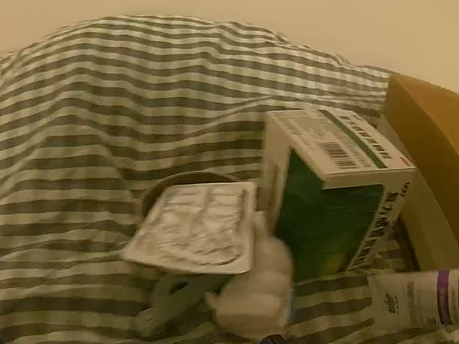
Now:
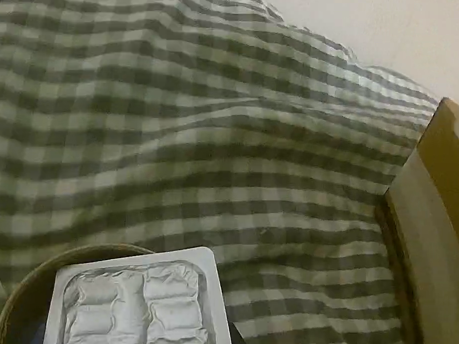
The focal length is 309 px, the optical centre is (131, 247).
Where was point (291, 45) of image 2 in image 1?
[292, 59]
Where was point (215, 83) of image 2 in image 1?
[245, 88]
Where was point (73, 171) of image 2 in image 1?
[169, 138]
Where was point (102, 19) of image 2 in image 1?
[174, 52]
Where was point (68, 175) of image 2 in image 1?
[166, 140]
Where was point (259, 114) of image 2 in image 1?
[273, 104]
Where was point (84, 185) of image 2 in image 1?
[176, 145]
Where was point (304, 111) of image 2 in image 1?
[303, 100]
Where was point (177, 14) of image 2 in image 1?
[218, 47]
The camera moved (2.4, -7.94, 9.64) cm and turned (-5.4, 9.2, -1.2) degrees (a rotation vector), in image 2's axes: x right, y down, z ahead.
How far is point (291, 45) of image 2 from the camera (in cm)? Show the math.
In image 1: (292, 59)
Lens distortion: too large to triangulate
Estimated depth ~ 16.2 cm
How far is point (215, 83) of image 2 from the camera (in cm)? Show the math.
In image 1: (245, 88)
Lens distortion: too large to triangulate
Estimated depth ~ 16.3 cm
